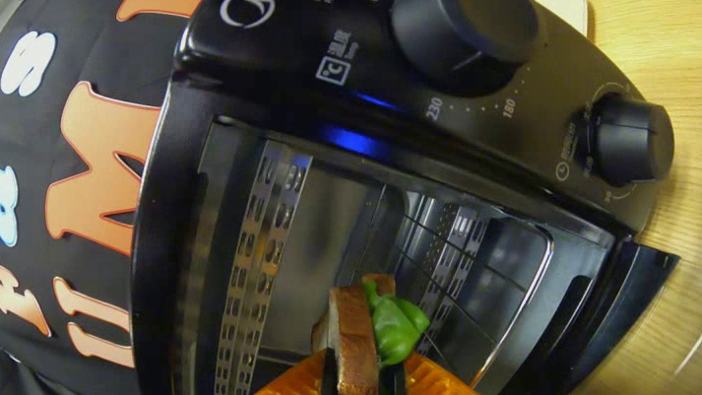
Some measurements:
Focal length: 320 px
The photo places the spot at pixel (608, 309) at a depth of 9.8 centimetres.
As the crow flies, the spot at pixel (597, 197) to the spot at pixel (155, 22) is 67.1 centimetres.
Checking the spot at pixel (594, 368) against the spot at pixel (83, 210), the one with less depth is the spot at pixel (594, 368).
